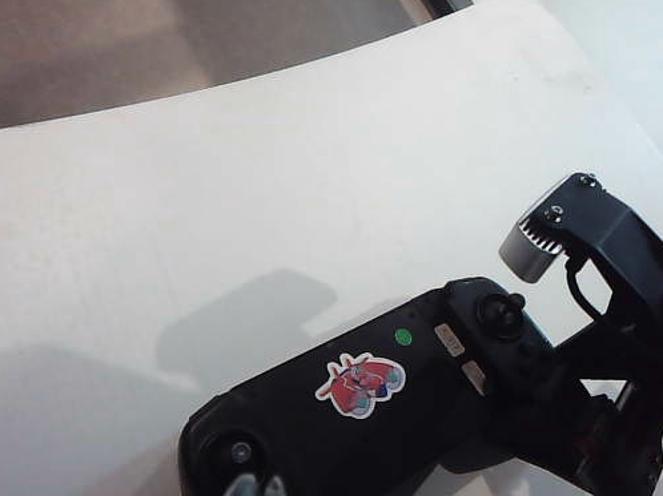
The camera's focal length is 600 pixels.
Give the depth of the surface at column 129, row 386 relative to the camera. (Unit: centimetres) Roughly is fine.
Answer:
31 cm
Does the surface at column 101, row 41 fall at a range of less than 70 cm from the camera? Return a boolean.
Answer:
false
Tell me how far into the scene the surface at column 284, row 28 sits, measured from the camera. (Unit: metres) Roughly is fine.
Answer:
1.46 m
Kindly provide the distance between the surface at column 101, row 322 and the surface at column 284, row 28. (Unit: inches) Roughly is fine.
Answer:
50 in
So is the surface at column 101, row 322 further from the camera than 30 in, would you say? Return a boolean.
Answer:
false
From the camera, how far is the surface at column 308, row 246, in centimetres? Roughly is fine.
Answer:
38 cm
